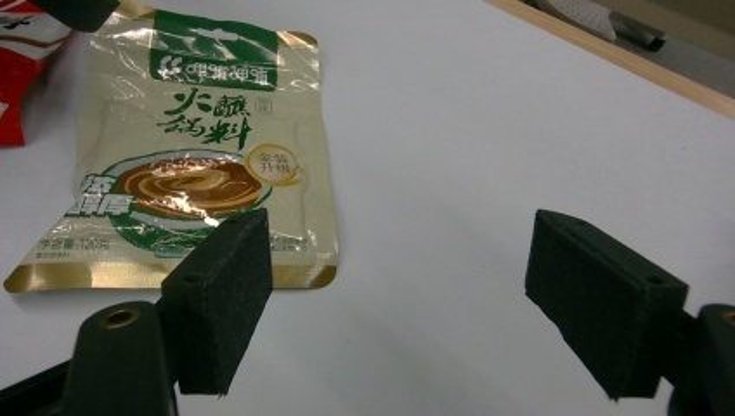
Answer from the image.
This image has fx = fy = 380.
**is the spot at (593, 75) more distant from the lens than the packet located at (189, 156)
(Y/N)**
Y.

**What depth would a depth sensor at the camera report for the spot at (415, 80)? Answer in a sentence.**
The spot at (415, 80) sits about 266 mm away.

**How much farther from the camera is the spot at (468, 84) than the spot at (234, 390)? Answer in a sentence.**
I'd say 136 mm.

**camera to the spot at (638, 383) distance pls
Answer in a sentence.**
The spot at (638, 383) sits about 69 mm away.

